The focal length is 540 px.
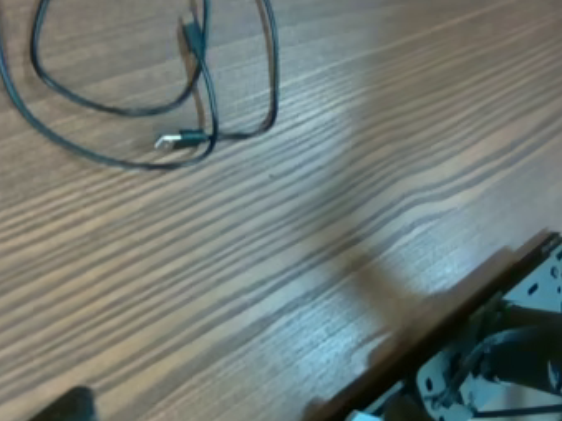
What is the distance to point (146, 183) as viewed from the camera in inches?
12.48

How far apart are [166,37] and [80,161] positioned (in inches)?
3.68

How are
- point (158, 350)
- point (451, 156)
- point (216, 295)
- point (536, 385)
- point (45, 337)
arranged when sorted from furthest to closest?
point (451, 156), point (536, 385), point (216, 295), point (158, 350), point (45, 337)

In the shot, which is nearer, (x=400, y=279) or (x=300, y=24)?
(x=300, y=24)

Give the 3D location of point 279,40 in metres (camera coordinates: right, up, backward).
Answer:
(-0.002, 0.115, -0.370)

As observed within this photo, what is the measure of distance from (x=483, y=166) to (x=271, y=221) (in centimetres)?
22.4

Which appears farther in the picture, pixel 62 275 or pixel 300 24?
pixel 300 24

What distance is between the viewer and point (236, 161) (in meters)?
0.35

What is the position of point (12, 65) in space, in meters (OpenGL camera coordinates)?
(-0.142, 0.077, -0.278)

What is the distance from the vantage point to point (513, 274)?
0.50 m

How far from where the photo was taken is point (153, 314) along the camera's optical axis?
12.50 inches

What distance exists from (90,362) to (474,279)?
0.33 m

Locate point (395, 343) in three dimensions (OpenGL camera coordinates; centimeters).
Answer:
(8.9, -10.5, -42.5)

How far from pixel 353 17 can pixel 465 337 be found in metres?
0.26

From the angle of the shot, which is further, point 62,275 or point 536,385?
point 536,385

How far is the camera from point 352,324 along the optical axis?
402 mm

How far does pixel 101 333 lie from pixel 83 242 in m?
0.05

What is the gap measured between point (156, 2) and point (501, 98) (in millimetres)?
325

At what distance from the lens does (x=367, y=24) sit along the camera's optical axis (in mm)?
413

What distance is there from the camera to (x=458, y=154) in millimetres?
466

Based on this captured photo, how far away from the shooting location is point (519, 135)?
51.3 cm

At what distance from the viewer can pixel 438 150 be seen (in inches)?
17.85

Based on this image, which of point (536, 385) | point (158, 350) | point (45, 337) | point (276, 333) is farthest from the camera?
point (536, 385)
